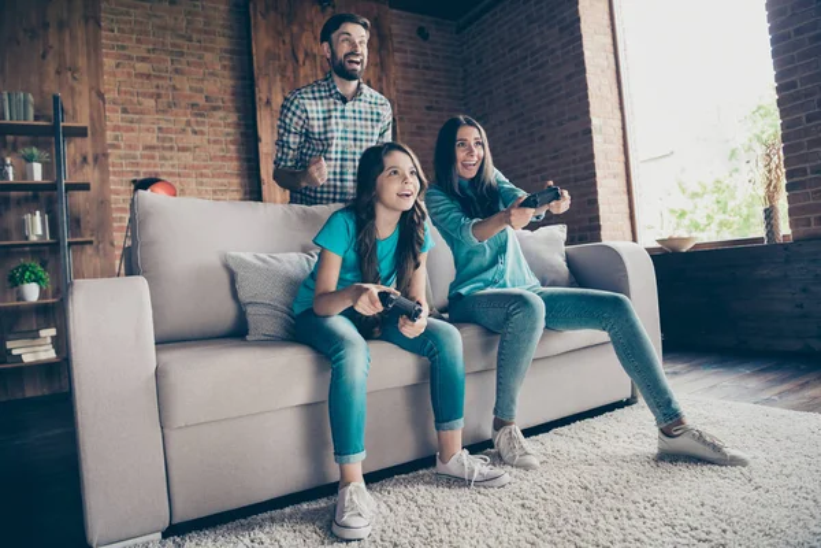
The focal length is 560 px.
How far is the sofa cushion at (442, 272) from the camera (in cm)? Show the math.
Endpoints: (436, 228), (436, 310)
Physical size ≈ 32.7 cm
Apparent size = 310 − 228 = 82 px
Distance = focal length × physical size / apparent size = 560 × 32.7 / 82 = 223.3 cm
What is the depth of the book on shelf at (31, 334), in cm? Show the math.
Endpoints: (6, 337), (56, 331)
Physical size ≈ 32.5 cm
Apparent size = √((56 − 6)² + (337 − 331)²) = 50 px
Distance = focal length × physical size / apparent size = 560 × 32.5 / 50 = 364.0 cm
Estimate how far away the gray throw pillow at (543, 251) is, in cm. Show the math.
Endpoints: (541, 227), (551, 286)
Physical size ≈ 25.4 cm
Apparent size = √((551 − 541)² + (286 − 227)²) = 60 px
Distance = focal length × physical size / apparent size = 560 × 25.4 / 60 = 237.1 cm
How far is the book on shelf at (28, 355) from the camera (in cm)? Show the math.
Endpoints: (7, 356), (56, 355)
Physical size ≈ 31.3 cm
Apparent size = √((56 − 7)² + (356 − 355)²) = 49 px
Distance = focal length × physical size / apparent size = 560 × 31.3 / 49 = 357.7 cm
